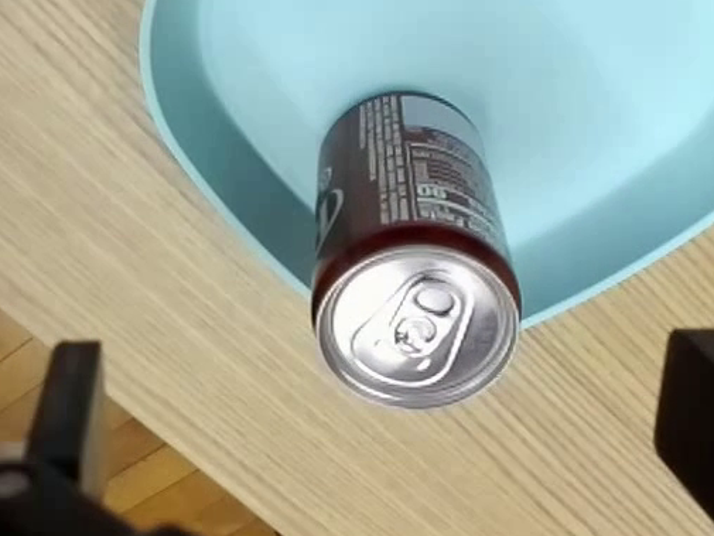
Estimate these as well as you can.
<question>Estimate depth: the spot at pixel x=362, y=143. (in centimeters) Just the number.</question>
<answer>33.6</answer>
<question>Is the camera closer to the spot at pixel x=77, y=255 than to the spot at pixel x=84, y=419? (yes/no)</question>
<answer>No</answer>
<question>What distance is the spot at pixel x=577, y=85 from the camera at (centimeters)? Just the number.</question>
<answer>35.9</answer>
